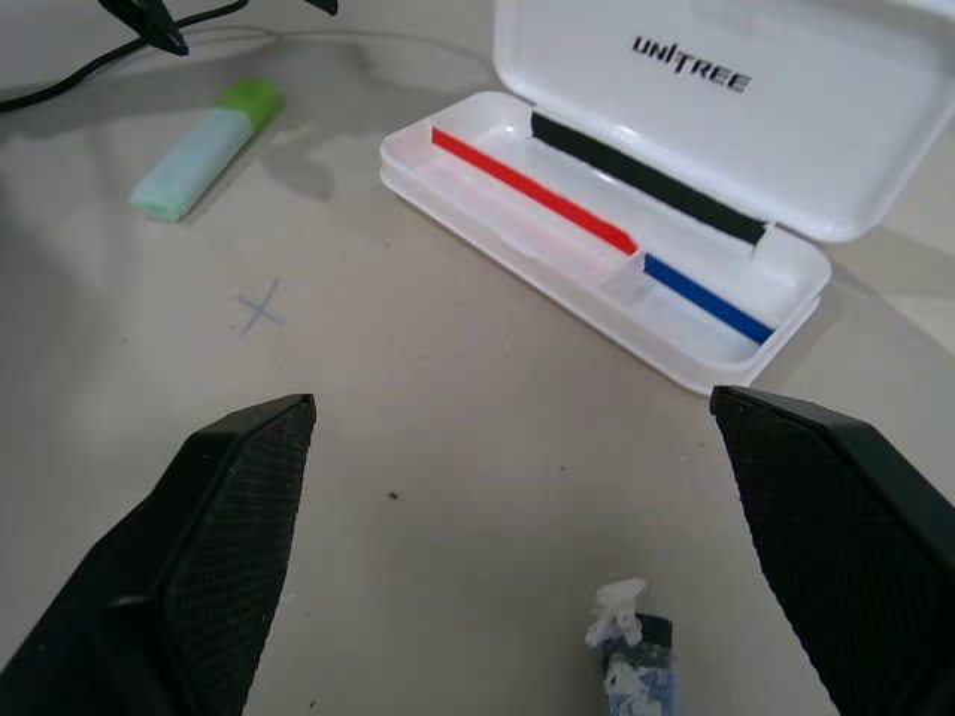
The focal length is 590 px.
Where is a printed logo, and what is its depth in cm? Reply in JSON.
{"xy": [672, 55], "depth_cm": 23.6}
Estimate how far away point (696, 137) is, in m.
0.248
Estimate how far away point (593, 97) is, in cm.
27.3
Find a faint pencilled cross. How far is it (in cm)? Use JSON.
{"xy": [257, 306], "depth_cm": 22.6}
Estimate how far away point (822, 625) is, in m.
0.071
